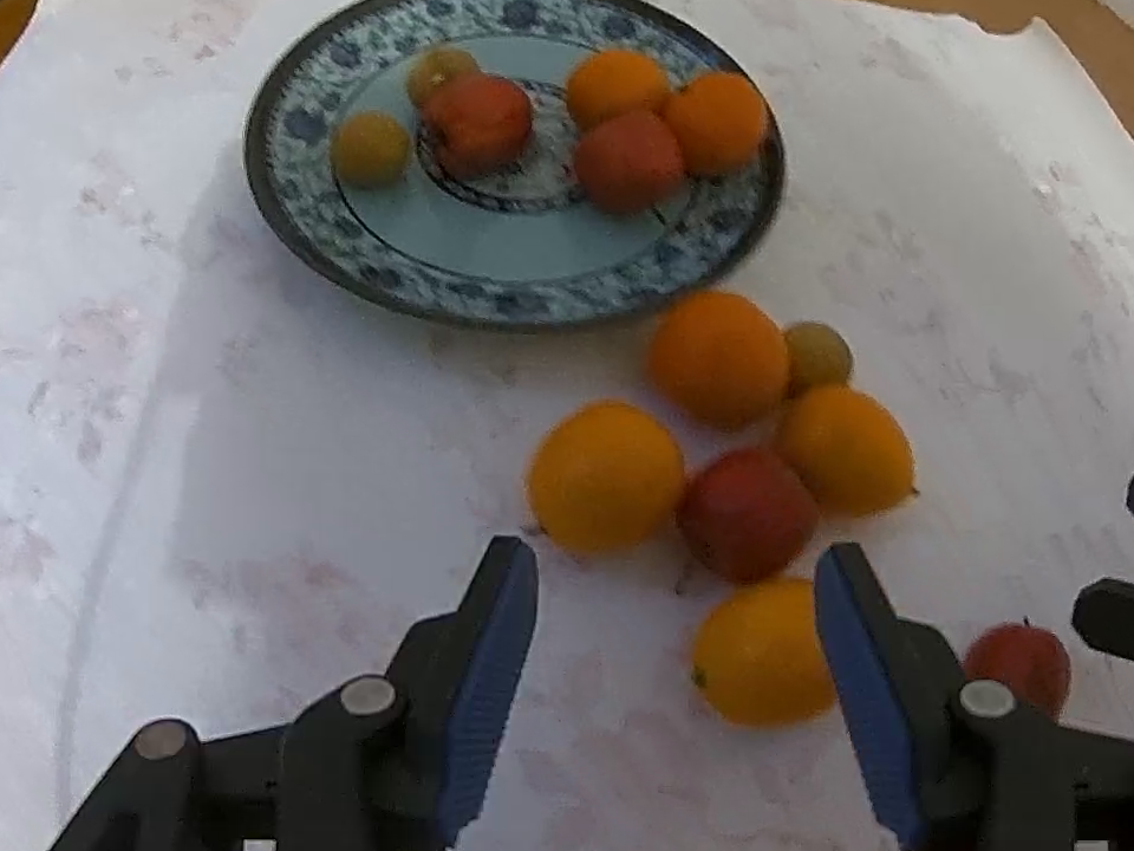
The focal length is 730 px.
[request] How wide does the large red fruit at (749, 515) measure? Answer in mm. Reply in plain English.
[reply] Edge to edge, the large red fruit at (749, 515) spans 29 mm.
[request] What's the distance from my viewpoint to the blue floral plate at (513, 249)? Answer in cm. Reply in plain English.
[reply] The blue floral plate at (513, 249) sits 20.5 cm from the camera.
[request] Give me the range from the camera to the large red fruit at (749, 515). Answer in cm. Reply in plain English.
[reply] In this image, the depth of the large red fruit at (749, 515) is roughly 15.7 cm.
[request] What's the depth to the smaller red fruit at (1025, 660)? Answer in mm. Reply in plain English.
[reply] In camera coordinates, the smaller red fruit at (1025, 660) has a depth of 152 mm.
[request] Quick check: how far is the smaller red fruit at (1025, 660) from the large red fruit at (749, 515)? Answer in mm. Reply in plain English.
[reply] The smaller red fruit at (1025, 660) and the large red fruit at (749, 515) are 79 mm apart.
